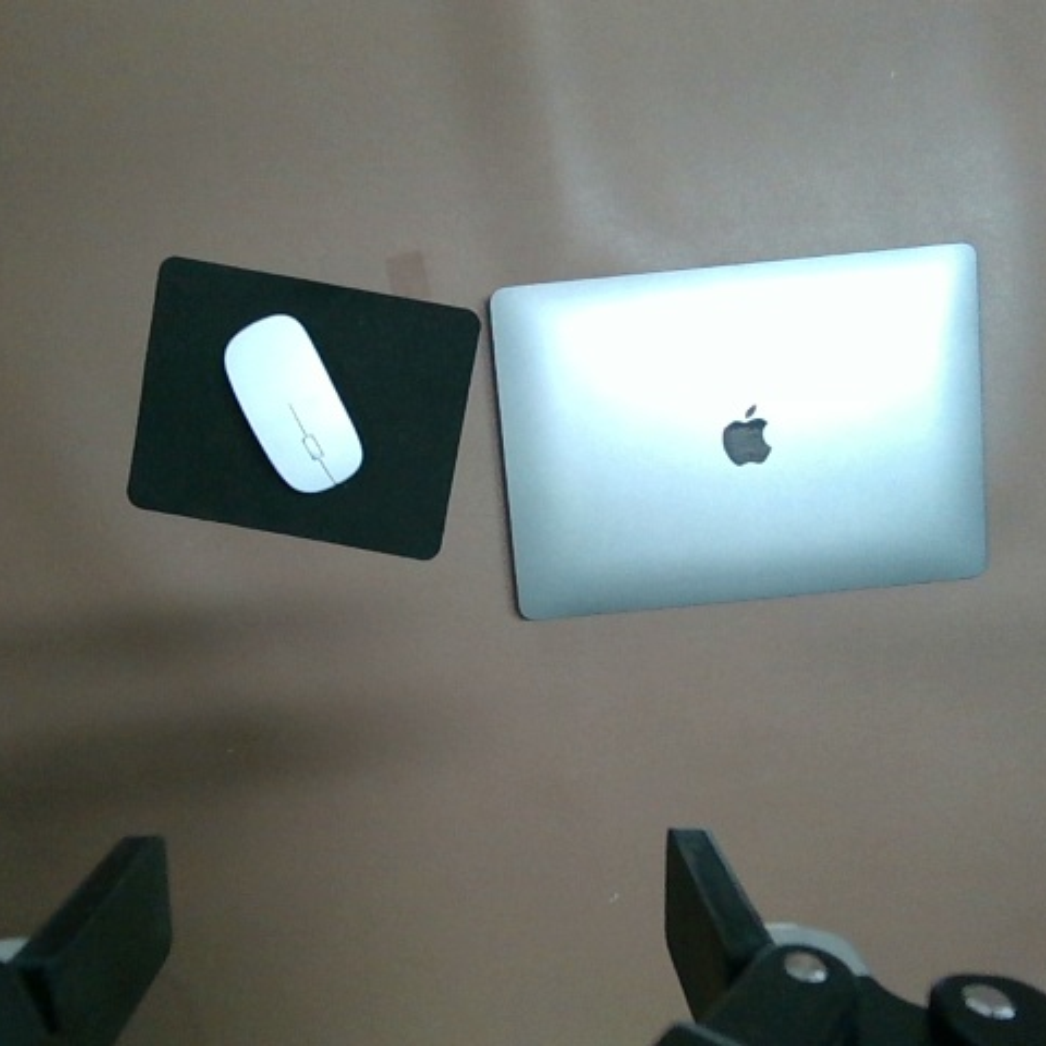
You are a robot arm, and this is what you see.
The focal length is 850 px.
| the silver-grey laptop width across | 20.8 cm. |
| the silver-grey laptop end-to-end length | 30.1 cm. |
